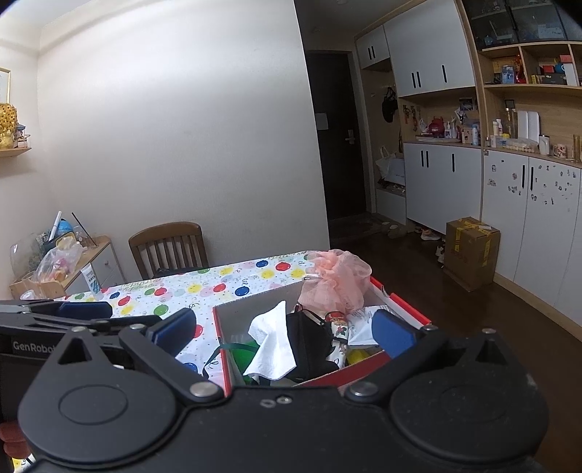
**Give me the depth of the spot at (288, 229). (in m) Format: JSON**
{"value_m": 1.56}

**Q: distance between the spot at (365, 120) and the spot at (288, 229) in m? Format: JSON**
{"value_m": 2.08}

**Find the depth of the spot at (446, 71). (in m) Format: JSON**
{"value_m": 1.47}

